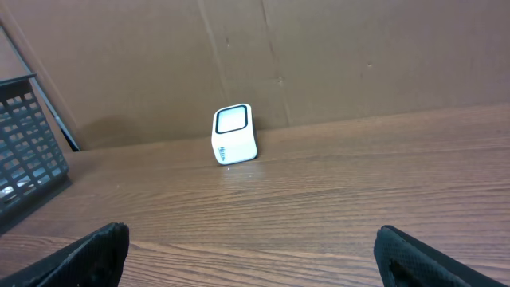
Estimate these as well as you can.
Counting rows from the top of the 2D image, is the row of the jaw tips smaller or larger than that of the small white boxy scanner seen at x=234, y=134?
The row number is larger for the jaw tips.
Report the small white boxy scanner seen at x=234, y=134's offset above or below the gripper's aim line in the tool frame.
The up/down move of the end effector in its own frame that lines it up with the small white boxy scanner seen at x=234, y=134 is 5.3 in down.
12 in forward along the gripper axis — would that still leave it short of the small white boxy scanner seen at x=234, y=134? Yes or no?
Yes.
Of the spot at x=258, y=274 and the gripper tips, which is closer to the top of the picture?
The gripper tips are nearer the top of the picture than the spot at x=258, y=274.
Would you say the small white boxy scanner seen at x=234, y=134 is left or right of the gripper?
To grasp the small white boxy scanner seen at x=234, y=134, the jaws have to slide left.
